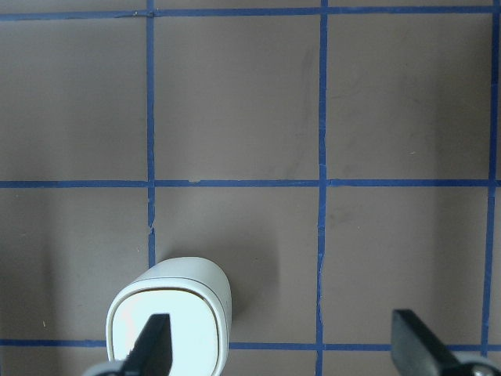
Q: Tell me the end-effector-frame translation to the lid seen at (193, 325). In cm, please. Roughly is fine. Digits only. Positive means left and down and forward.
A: (8, 11, 22)
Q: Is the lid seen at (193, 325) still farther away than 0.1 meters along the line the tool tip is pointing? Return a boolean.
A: true
